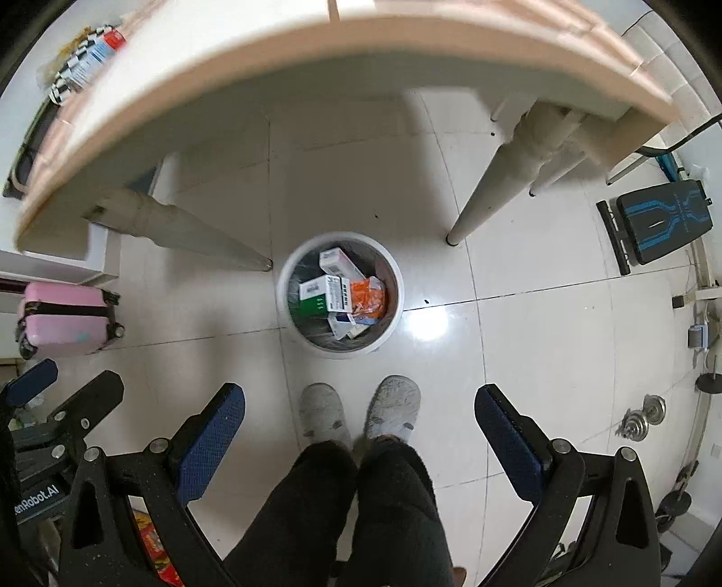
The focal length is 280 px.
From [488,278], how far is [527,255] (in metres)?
0.145

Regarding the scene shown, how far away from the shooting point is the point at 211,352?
0.737 meters

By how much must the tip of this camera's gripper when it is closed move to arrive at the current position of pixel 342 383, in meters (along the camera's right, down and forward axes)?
(-0.045, 0.164, 0.565)

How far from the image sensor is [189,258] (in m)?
0.758

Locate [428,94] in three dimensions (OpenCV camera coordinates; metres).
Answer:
(0.233, -0.713, 0.720)

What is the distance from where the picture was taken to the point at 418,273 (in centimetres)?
69.3

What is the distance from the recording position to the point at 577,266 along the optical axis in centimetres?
64.0

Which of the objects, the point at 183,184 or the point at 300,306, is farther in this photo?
the point at 183,184

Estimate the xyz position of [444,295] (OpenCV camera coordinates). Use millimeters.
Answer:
(216, -25, 684)

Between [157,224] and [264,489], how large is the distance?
2.624 ft

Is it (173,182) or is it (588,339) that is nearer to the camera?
(588,339)

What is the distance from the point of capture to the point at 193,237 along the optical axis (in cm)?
42.9

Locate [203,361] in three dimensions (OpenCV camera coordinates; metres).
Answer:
(-0.473, 0.169, 0.739)

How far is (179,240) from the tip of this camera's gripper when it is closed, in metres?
0.438

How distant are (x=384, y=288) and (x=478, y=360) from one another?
1.013 ft

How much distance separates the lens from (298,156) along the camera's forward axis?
0.747 m

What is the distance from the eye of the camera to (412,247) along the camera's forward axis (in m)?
0.700

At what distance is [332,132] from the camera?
0.742 m

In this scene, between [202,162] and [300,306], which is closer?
[300,306]

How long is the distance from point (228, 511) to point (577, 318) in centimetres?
131.5

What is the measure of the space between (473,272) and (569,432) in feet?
2.002

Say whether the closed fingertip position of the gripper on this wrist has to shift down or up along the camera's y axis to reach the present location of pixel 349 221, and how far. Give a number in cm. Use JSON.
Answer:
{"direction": "up", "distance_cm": 25.8}

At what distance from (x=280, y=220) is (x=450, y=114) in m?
0.639

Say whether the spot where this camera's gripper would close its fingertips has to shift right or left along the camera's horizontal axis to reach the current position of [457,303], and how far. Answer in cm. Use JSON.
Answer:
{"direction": "right", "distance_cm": 24.8}

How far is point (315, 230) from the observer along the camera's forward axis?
72.9cm
